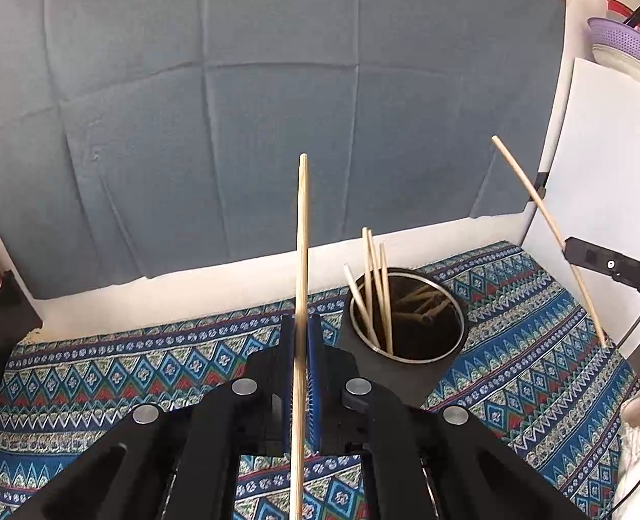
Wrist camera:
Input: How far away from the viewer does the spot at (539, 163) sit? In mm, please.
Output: Roughly 677 millimetres from the viewpoint.
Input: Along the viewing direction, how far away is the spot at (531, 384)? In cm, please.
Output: I'd estimate 36.0 centimetres.
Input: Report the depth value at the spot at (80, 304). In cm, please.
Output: The spot at (80, 304) sits about 43.2 centimetres away.
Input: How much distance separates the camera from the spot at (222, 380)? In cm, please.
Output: Roughly 35.4 centimetres from the viewpoint.
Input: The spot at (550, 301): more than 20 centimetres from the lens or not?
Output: yes
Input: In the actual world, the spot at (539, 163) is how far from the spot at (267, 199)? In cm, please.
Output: It's about 73.2 centimetres.
